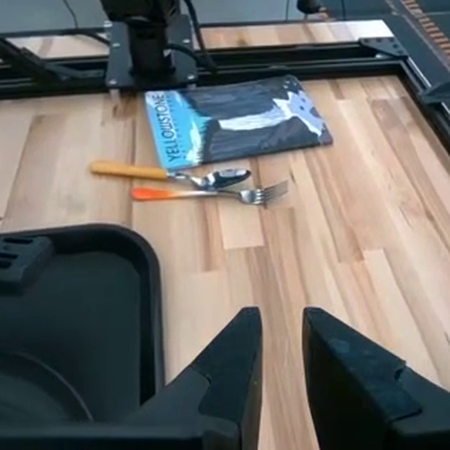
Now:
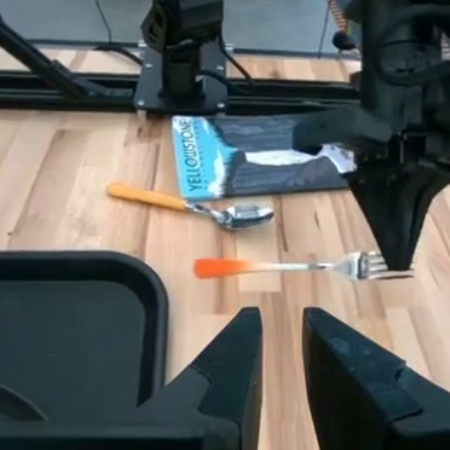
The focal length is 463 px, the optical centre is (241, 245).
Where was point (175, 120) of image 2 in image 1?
[148, 95]
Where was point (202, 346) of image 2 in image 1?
[195, 301]
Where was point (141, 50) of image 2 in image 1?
[107, 31]
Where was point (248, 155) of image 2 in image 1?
[222, 123]
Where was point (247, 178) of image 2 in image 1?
[222, 144]
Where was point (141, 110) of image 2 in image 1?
[114, 89]
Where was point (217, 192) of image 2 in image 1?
[195, 160]
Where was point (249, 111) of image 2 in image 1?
[219, 81]
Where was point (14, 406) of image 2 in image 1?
[27, 371]
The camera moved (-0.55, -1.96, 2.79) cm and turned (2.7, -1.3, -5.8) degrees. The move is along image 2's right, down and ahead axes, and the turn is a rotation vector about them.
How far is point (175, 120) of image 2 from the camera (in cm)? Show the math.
In image 1: (148, 95)
Lens distortion: small
With the camera's turn undone = (148, 95) rotated by (-2.7, 1.3, 5.8) degrees = (174, 111)
Shift in y = 111 − 120 = -9 px, too small to triangulate
Estimated depth ≈ 62.3 cm
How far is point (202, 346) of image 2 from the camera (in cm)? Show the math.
In image 1: (195, 301)
Lens distortion: small
With the camera's turn undone = (195, 301) rotated by (-2.7, 1.3, 5.8) degrees = (199, 319)
Shift in y = 319 − 346 = -27 px
Pixels from centre = 319 − 245 = 74 px
Depth = (focal length × move down − pixels from centre × move ahead) / shift = (463 × (-1.96) − 74 × 2.79) / (-27) = (-907.48 − 206.46) / (-27) = -1113.94 / (-27) = 41.3 cm
